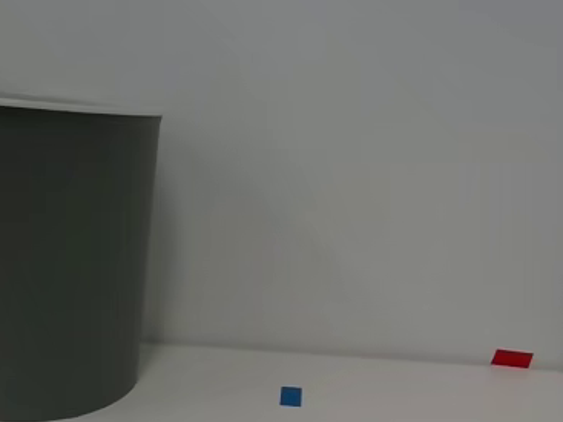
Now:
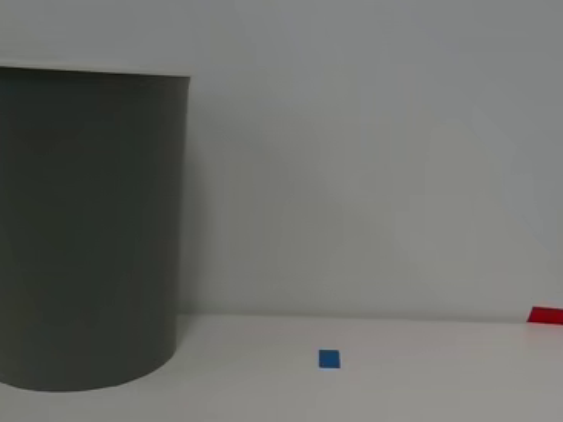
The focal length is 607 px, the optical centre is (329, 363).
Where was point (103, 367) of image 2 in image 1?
[62, 397]
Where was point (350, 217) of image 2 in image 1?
[319, 255]
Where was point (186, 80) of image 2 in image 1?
[158, 119]
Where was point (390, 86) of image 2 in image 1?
[363, 131]
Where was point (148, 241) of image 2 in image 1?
[113, 275]
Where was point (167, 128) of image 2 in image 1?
[139, 165]
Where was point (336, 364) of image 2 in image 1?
[298, 402]
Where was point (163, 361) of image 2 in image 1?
[125, 392]
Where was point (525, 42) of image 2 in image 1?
[494, 97]
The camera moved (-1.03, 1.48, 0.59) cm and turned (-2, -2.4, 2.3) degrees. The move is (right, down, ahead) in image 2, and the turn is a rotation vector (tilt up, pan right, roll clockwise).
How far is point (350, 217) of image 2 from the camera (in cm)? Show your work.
Match in image 1: (319, 255)
Lens distortion: small
Without the rotation = (319, 255) rotated by (2, 2.4, -2.3) degrees = (340, 233)
Disparity in y = 233 - 217 = 16 px
Pixels from centre = 233 - 363 = -130 px
Depth = (focal length * move down - pixels from centre * move ahead) / disparity = (607 * 1.48 - (-130) * 0.59) / 16 = (898.36 - (-76.7)) / 16 = 975.06 / 16 = 60.9 cm
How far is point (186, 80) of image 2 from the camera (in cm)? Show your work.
Match in image 1: (158, 119)
Lens distortion: small
Without the rotation = (158, 119) rotated by (2, 2.4, -2.3) degrees = (173, 104)
Disparity in y = 104 - 80 = 24 px
Pixels from centre = 104 - 363 = -259 px
Depth = (focal length * move down - pixels from centre * move ahead) / disparity = (607 * 1.48 - (-259) * 0.59) / 24 = (898.36 - (-152.81)) / 24 = 1051.17 / 24 = 43.8 cm
